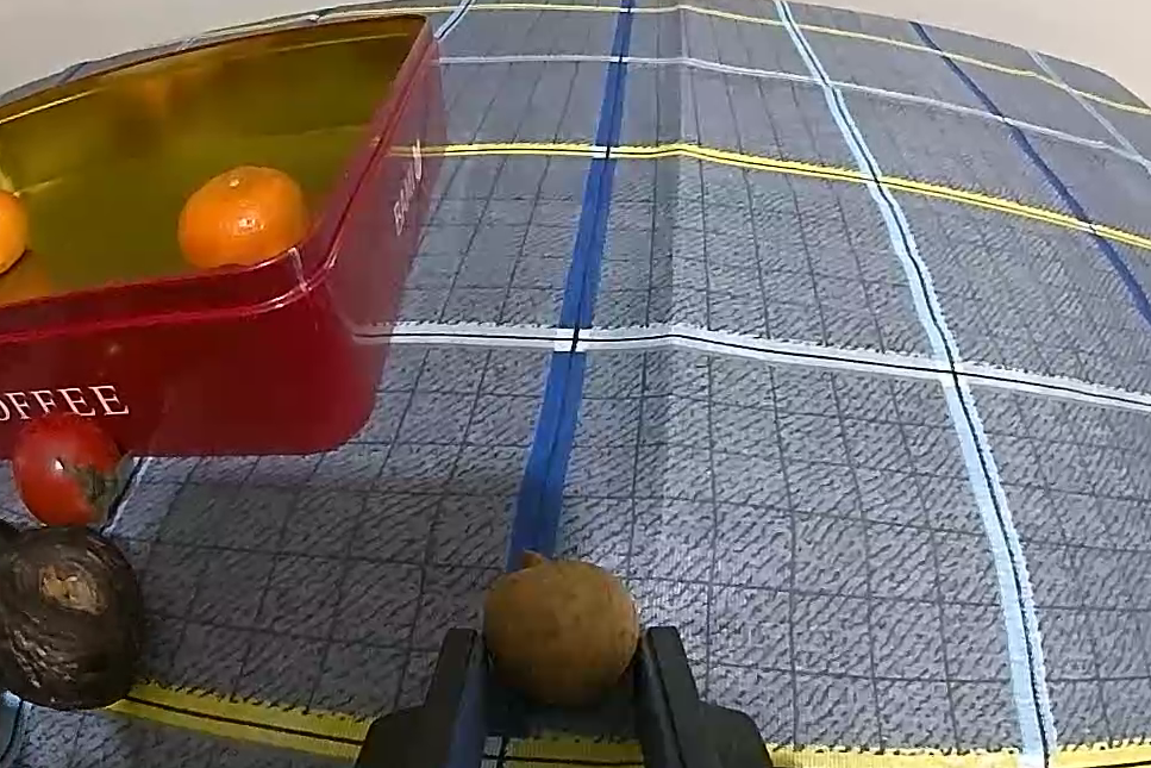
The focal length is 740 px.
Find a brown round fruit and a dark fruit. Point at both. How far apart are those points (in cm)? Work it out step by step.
Brown round fruit: at (560, 623), depth ≈ 11.3 cm
Dark fruit: at (57, 606), depth ≈ 11.2 cm
Difference in the image plane ≈ 9.4 cm
Depth difference = 11.3 - 11.2 = 0.1 cm
Distance = sqrt(difference in the image plane^2 + depth difference^2) = sqrt(9.4^2 + 0.1^2) = 9.4 cm
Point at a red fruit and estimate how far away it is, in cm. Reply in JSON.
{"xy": [63, 456], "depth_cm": 13.8}
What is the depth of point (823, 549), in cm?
14.6
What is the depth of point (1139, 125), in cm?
34.4
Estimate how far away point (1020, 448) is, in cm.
16.3
